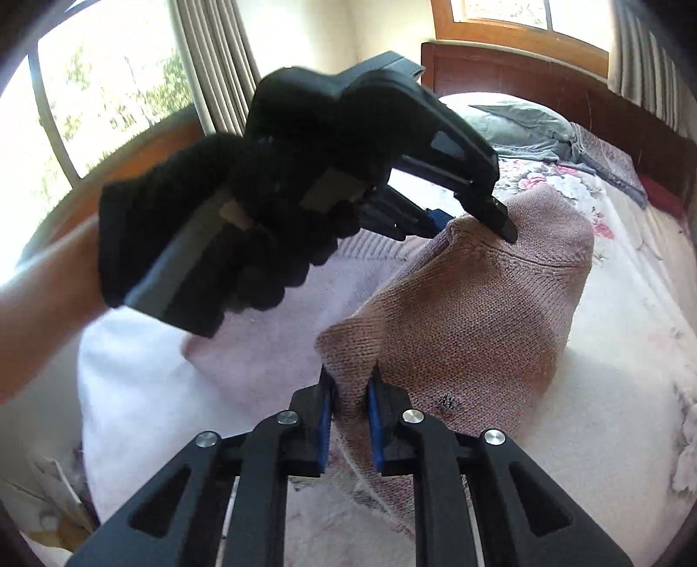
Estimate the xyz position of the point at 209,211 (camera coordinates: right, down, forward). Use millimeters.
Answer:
(-53, -32, 88)

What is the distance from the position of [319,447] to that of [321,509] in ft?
0.360

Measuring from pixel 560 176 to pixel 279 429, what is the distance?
1.001 metres

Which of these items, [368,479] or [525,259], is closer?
[368,479]

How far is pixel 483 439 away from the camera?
0.066 m

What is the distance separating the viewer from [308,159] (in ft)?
0.332

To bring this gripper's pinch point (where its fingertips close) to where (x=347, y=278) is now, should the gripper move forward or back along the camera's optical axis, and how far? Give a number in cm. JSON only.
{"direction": "forward", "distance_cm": 13.1}

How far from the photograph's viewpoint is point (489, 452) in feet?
0.197

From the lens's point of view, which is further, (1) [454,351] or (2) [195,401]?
(2) [195,401]

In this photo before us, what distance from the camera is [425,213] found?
0.185m

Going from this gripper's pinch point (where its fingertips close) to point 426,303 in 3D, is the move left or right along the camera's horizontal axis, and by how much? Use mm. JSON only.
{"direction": "right", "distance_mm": 38}

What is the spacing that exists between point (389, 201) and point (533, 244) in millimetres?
108

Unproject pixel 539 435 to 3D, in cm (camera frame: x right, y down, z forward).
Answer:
(12.8, 9.3, 12.7)

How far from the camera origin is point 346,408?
10.4 centimetres

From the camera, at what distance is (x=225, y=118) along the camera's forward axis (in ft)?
2.703

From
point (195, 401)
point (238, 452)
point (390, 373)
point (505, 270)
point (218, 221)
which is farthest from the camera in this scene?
point (195, 401)

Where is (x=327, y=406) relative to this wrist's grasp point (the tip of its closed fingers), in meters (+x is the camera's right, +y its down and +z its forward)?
(-0.009, 0.003, -0.038)

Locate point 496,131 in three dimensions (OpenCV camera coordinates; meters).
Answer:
(0.571, -0.641, 0.769)

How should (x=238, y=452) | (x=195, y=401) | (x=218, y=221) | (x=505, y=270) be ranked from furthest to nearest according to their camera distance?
(x=195, y=401)
(x=505, y=270)
(x=218, y=221)
(x=238, y=452)

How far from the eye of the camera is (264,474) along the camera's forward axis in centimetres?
5.4

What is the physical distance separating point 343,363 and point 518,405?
0.322ft

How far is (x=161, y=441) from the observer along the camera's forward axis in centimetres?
17.9

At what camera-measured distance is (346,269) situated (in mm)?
266

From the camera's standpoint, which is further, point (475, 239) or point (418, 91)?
point (475, 239)

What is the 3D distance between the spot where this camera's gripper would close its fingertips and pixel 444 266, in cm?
7.5

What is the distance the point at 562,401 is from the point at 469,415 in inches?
4.30

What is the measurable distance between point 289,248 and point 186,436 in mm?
206
